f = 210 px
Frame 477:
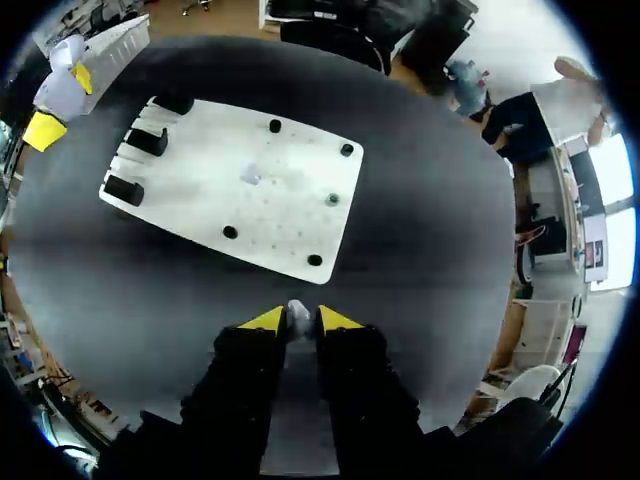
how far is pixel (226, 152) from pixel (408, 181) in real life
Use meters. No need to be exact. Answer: 0.21 m
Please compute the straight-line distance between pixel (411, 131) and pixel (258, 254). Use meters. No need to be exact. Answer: 0.26 m
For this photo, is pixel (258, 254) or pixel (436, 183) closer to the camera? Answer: pixel (258, 254)
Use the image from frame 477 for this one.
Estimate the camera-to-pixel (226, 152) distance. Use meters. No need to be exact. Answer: 0.20 m
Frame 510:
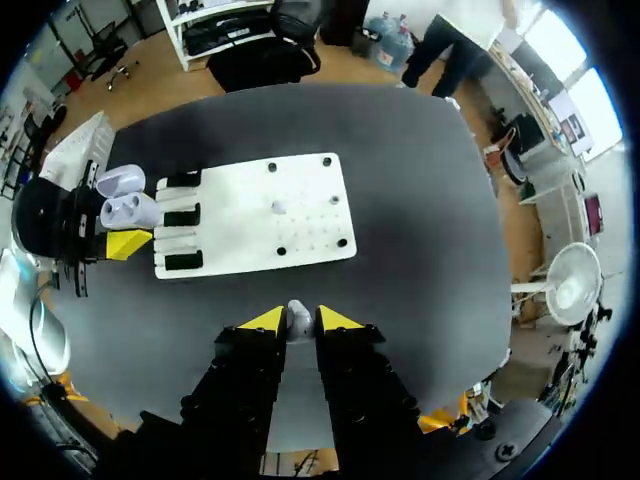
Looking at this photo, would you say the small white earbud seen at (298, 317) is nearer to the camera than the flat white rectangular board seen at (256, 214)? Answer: yes
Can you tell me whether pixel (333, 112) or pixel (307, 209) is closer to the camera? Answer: pixel (307, 209)
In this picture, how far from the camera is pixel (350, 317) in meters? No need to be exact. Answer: 0.27 m
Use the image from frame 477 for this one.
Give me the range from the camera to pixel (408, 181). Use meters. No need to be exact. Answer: 0.23 m
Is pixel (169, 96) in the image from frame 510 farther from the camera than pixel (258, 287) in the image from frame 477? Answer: yes
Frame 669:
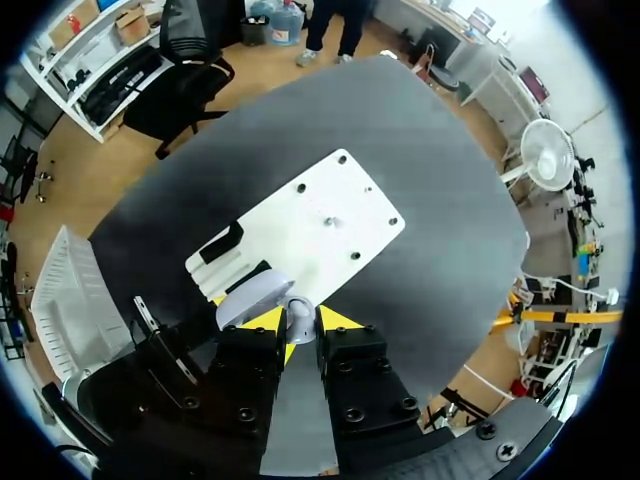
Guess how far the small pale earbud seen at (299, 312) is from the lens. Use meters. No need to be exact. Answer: 0.12 m
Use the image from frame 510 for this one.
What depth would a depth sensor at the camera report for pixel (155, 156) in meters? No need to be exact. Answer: 0.30 m
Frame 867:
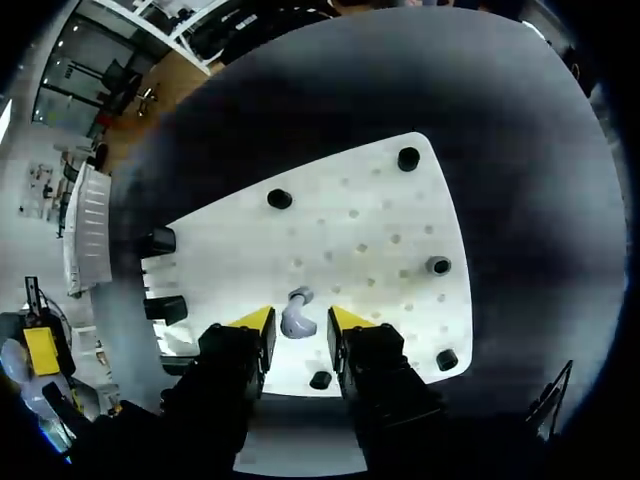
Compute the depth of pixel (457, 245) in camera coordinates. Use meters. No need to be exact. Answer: 0.10 m
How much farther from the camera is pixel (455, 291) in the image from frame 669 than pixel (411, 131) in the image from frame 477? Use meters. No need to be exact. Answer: 0.06 m
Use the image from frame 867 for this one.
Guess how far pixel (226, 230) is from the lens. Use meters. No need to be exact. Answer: 0.15 m
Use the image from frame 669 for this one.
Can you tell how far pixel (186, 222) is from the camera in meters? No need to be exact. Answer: 0.28 m
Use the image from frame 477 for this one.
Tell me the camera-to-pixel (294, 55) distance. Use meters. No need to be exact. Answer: 0.24 m
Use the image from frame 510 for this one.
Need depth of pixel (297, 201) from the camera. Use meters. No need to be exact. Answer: 0.29 m
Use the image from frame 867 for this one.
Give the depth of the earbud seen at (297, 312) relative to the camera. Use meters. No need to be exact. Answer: 0.09 m
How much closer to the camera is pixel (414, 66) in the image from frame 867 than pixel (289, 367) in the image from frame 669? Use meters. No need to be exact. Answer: 0.15 m
